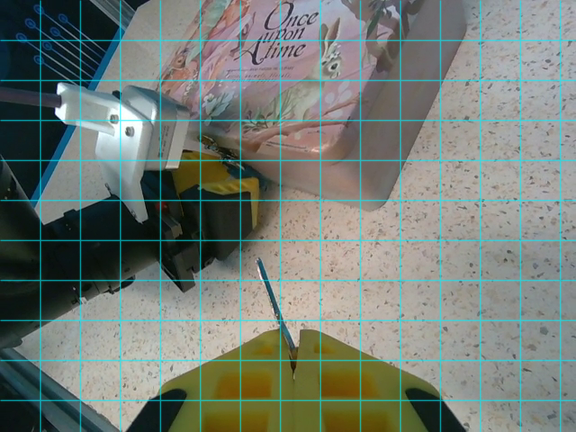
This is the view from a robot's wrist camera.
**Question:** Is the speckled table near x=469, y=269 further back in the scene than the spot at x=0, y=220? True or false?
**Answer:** True.

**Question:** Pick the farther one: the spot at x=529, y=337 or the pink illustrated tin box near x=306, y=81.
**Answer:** pink illustrated tin box near x=306, y=81

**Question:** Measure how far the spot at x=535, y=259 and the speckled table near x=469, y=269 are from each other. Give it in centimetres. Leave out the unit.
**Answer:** 3.3

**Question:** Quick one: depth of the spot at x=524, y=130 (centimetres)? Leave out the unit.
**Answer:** 22.0

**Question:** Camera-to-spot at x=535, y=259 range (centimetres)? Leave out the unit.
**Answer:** 19.0

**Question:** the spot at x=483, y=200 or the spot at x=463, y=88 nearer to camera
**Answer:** spot at x=483, y=200

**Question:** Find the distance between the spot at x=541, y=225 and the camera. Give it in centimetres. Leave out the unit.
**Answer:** 19.5

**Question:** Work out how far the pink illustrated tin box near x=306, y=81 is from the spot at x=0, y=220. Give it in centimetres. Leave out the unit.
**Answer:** 17.6

